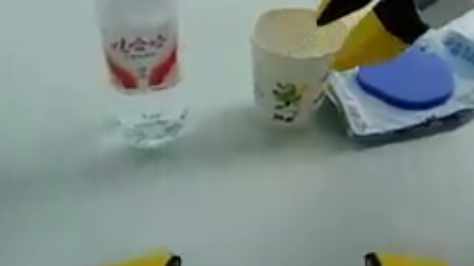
the paper cup real width: 5.7 cm
the white packet observed depth: 35.1 cm
the paper cup longest visible dimension: 9.0 cm
the paper cup depth estimate: 28.2 cm
viewer distance to the round white table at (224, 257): 24.0 cm
